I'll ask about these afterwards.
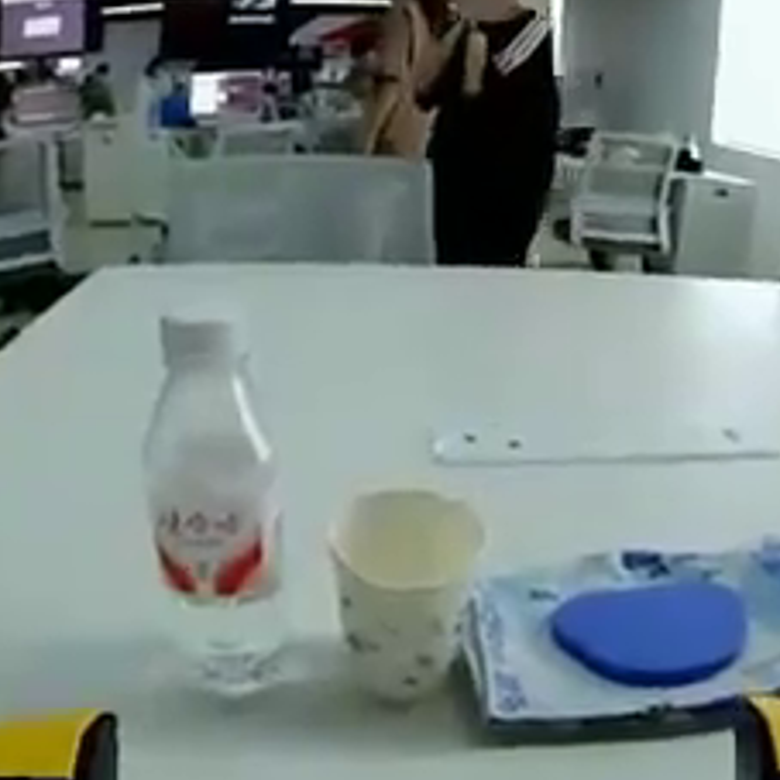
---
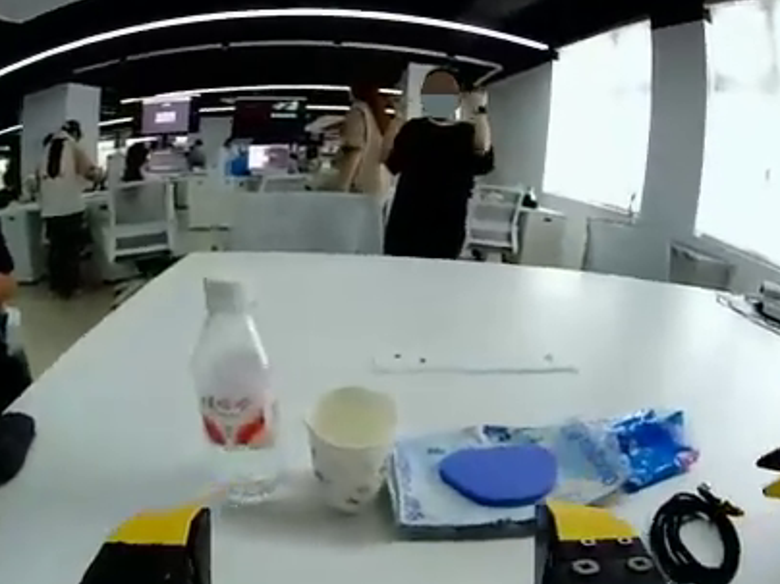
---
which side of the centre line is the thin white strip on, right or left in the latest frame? Left.
